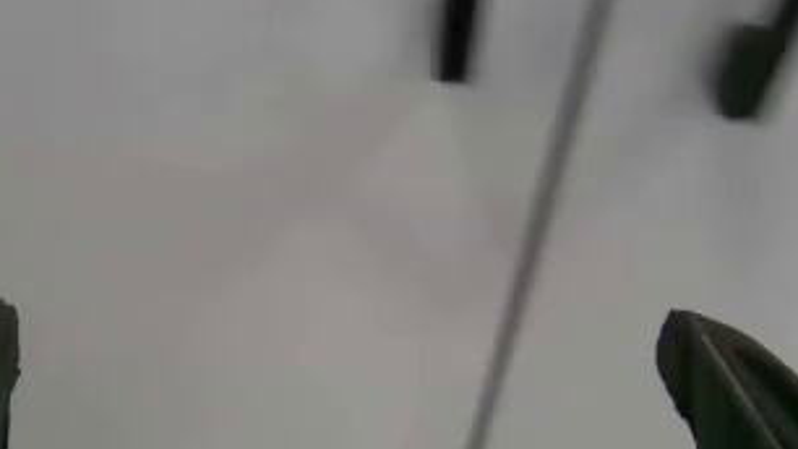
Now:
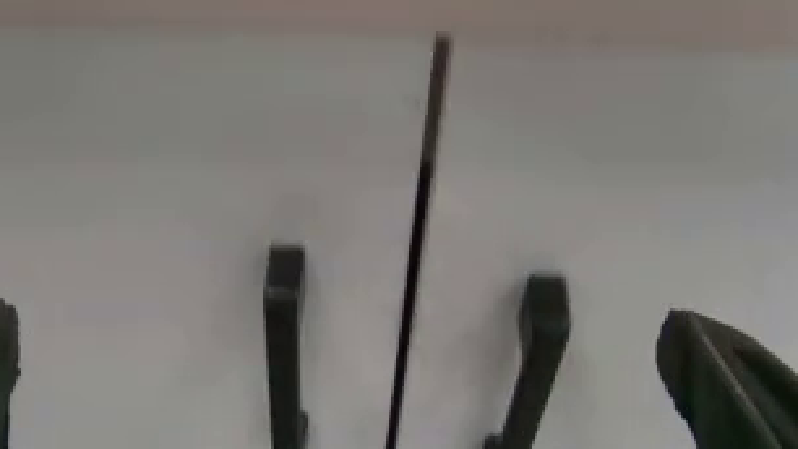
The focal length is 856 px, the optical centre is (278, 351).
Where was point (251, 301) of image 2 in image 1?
out of view
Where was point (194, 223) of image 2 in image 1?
out of view
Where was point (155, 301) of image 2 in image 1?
out of view
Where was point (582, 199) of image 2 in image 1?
out of view
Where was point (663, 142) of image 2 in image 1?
out of view
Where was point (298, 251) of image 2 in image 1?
out of view
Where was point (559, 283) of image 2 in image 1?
out of view
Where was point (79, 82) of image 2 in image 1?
out of view
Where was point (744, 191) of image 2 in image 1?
out of view
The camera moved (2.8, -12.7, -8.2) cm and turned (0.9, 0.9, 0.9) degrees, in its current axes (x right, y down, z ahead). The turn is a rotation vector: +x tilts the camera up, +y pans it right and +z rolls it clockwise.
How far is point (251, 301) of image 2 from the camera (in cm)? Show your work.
Same point in image 1: out of view, so can't triangulate
Depth ≈ 29.7 cm
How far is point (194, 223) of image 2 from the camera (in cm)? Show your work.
Same point in image 1: out of view, so can't triangulate
Depth ≈ 27.3 cm
